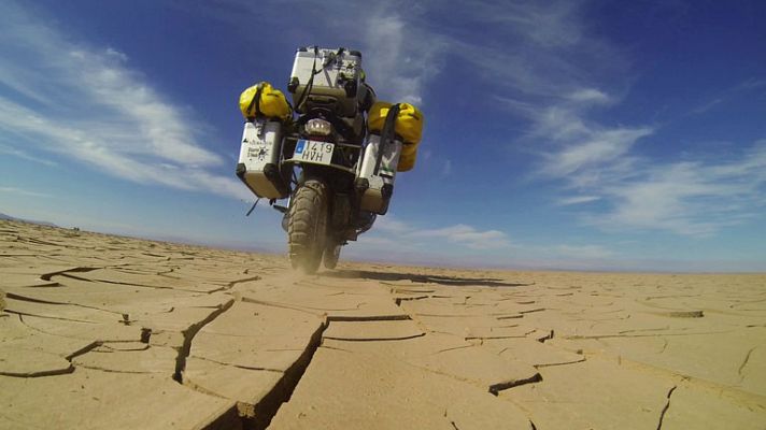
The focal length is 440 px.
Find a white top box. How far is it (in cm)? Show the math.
Location: (326, 80)
Edge pixels: (291, 76), (359, 83)
Span in the image = sqrt((359 - 291)^2 + (83 - 76)^2) = 68 px
Real span: about 41.0 cm
Distance from the camera = focal length * real span / span in the image = 440 * 41.0 / 68 = 265.3 cm
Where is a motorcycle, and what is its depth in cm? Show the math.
Location: (325, 153)
Edge pixels: (314, 271), (327, 49)
Span in the image = sqrt((327 - 314)^2 + (271 - 49)^2) = 222 px
Real span: about 127.9 cm
Distance from the camera = focal length * real span / span in the image = 440 * 127.9 / 222 = 253.5 cm
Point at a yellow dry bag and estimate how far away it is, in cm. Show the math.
Location: (400, 128)
Edge pixels: (383, 101), (414, 166)
Span in the image = sqrt((414 - 383)^2 + (166 - 101)^2) = 72 px
Real span: about 41.4 cm
Distance from the camera = focal length * real span / span in the image = 440 * 41.4 / 72 = 253.0 cm
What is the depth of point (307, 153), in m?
2.413
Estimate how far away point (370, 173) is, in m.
2.462
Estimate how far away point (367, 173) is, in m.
2.460
